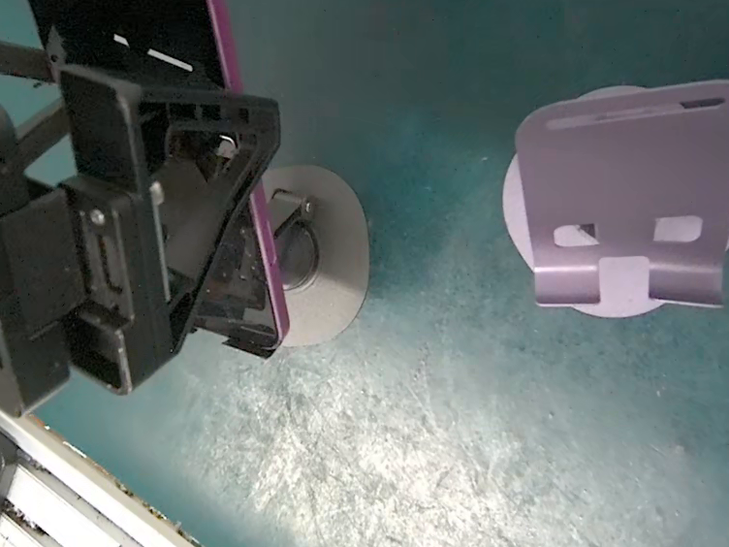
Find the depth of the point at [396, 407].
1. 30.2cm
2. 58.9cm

1. 30.2cm

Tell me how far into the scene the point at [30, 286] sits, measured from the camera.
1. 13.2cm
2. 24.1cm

1. 13.2cm

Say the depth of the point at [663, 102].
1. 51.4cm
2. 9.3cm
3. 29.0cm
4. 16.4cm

4. 16.4cm

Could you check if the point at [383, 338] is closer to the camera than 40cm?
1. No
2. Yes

2. Yes

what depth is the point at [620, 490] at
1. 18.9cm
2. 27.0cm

2. 27.0cm

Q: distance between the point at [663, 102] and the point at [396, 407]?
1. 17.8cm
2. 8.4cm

1. 17.8cm

